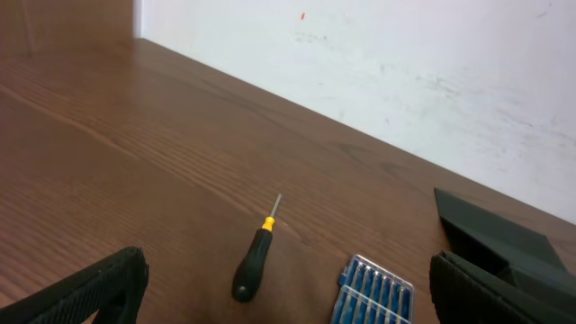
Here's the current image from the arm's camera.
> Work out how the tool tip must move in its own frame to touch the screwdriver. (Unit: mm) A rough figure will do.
36 mm to the left / 128 mm down / 109 mm forward
